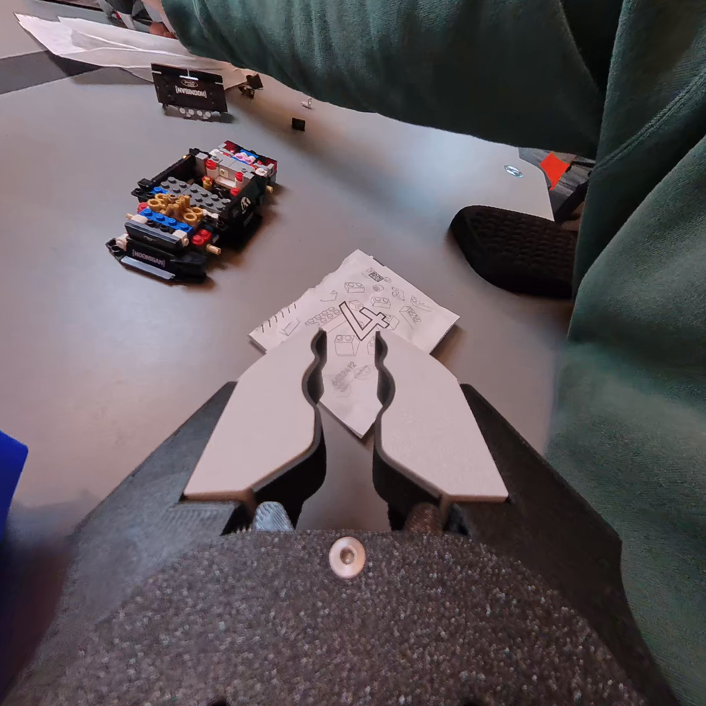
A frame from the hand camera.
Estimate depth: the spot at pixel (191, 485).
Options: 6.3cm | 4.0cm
6.3cm
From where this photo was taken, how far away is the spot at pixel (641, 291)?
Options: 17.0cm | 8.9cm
17.0cm
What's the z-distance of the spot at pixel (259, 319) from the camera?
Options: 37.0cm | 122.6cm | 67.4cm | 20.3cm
20.3cm
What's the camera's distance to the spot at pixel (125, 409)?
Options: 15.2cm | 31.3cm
15.2cm
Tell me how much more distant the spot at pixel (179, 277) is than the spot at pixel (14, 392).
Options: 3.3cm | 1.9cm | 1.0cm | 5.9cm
5.9cm
